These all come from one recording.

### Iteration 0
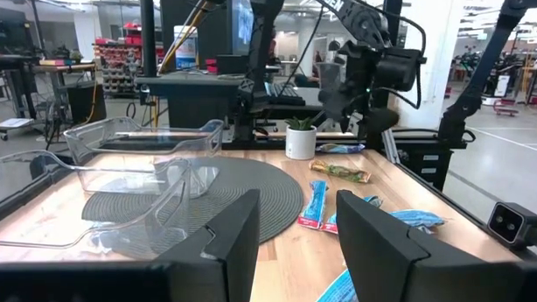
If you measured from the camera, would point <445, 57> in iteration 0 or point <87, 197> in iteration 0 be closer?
It looks like point <87, 197> in iteration 0 is nearer.

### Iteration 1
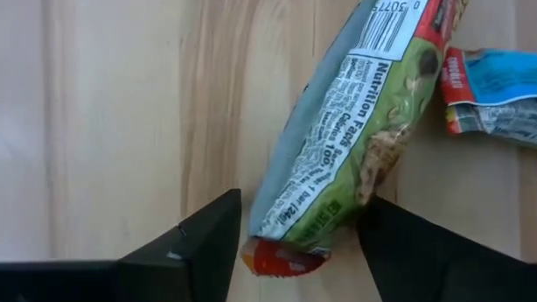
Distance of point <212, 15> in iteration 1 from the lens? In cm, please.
10.9 cm from the camera.

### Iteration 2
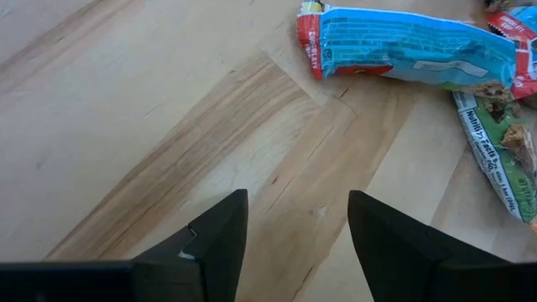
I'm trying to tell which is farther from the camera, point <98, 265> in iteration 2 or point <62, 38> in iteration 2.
I think point <62, 38> in iteration 2.
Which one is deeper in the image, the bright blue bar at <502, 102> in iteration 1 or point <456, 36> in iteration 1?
Farther: point <456, 36> in iteration 1
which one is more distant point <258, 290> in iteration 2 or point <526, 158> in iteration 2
My answer is point <526, 158> in iteration 2.
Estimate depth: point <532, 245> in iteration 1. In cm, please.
Close to 10.3 cm.
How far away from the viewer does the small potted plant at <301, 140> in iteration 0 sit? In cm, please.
56.5 cm, roughly.
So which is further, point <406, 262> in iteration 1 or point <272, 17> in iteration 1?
Point <272, 17> in iteration 1 is the more distant one.
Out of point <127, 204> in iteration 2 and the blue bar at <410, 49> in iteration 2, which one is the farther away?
The blue bar at <410, 49> in iteration 2 is the farther one.
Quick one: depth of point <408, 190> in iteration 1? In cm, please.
It's about 10.6 cm away.
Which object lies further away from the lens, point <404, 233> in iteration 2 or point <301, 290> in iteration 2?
Point <301, 290> in iteration 2 lies farther out.
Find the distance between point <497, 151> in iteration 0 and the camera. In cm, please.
Depth: 274.7 cm.
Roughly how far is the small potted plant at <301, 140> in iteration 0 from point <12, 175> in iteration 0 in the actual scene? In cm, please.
Roughly 48.5 cm in a straight line.
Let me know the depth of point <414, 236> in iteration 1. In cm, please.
It's roughly 6.8 cm from the lens.
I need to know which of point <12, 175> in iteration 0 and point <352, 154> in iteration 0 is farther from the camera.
I'd go with point <352, 154> in iteration 0.
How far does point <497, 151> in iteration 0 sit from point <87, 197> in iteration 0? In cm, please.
Close to 345.1 cm.
